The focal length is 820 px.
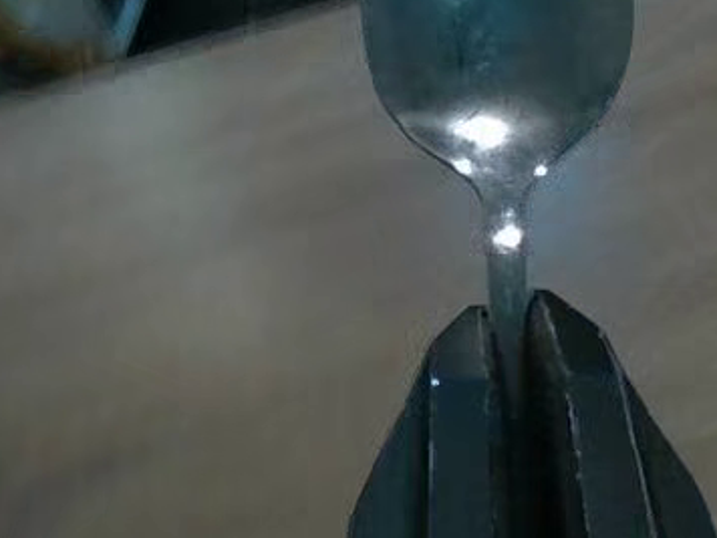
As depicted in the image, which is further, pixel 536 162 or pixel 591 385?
pixel 536 162

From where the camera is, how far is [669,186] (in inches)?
11.62

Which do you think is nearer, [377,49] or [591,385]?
[591,385]

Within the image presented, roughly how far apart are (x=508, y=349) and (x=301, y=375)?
0.597 feet

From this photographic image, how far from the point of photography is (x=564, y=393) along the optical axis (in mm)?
80

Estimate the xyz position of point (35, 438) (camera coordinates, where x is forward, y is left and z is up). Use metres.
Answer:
(0.301, 0.111, -0.058)

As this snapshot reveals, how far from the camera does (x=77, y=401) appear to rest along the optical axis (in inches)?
12.13

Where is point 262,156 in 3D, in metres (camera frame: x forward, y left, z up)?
(0.405, 0.045, 0.055)

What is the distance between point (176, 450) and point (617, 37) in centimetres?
20.5

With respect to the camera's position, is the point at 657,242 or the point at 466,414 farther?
the point at 657,242

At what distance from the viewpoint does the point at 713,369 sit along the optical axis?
0.227 metres

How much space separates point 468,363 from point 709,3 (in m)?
0.378

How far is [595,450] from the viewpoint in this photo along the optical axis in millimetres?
73

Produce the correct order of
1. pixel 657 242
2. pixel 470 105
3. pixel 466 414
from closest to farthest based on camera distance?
pixel 466 414, pixel 470 105, pixel 657 242

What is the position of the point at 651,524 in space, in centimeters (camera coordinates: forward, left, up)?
(6.8, -2.5, -2.1)

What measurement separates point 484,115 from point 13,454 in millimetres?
242

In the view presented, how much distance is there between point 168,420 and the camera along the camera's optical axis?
286 mm

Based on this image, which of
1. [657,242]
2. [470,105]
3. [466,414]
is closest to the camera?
[466,414]

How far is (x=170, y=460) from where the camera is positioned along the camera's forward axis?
27.2 centimetres

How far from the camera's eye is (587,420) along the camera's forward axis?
76mm

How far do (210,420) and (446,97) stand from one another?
187 millimetres

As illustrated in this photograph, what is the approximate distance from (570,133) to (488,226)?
0.063 ft

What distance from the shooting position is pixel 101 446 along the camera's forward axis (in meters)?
0.287
